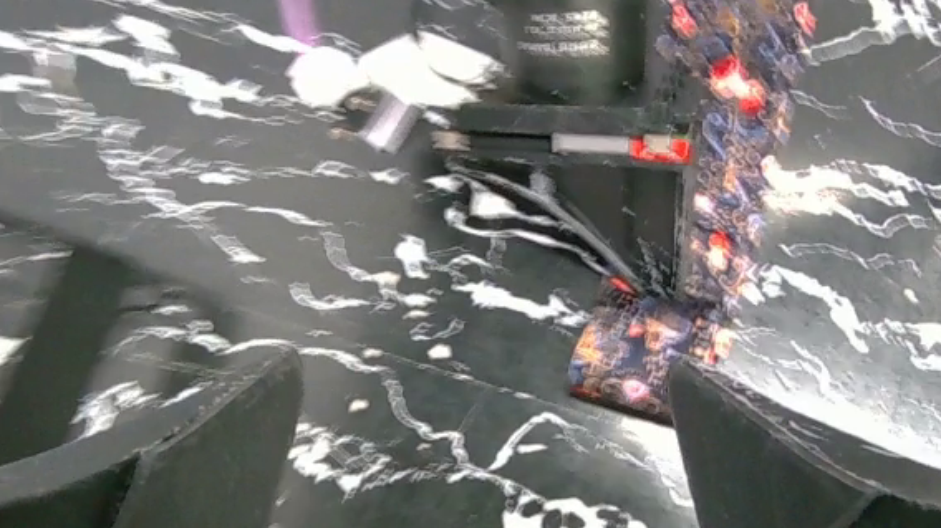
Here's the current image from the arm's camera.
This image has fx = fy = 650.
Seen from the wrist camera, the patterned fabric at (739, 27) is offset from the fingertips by 13.0 centimeters right.
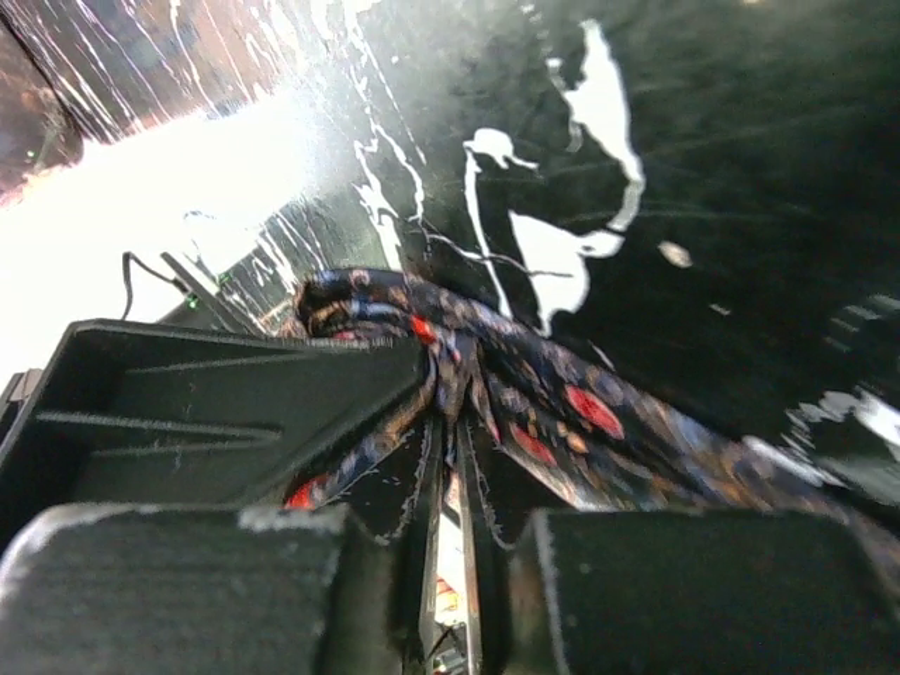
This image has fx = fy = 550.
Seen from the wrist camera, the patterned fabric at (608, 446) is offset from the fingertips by 3.1 centimeters right.
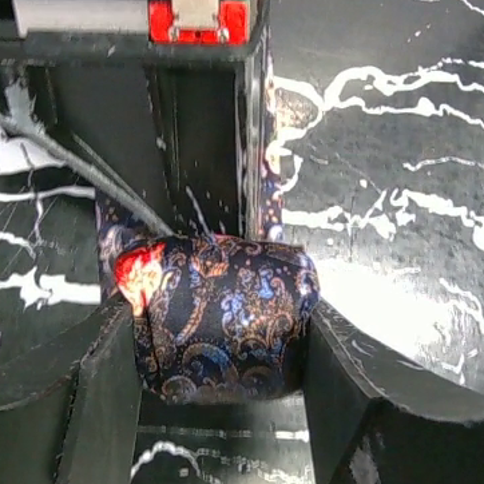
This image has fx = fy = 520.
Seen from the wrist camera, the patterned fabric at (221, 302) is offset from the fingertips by 0.1 centimeters left.
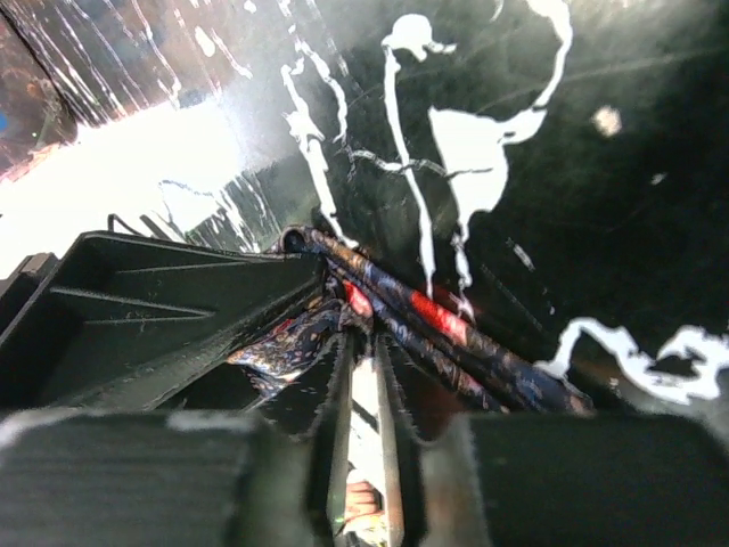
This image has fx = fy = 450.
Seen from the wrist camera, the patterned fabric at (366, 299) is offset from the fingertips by 0.1 centimeters right.
